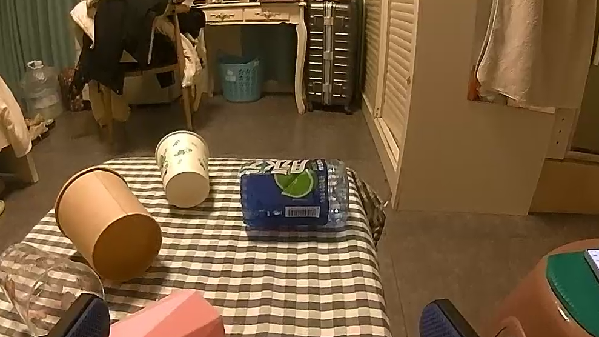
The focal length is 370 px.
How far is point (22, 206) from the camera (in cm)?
143.1
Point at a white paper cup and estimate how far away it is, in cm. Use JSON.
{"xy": [180, 154], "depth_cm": 44.5}
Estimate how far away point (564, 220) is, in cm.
126.2
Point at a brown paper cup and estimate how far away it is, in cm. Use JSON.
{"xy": [100, 214], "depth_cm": 30.6}
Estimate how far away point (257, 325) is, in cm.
28.6
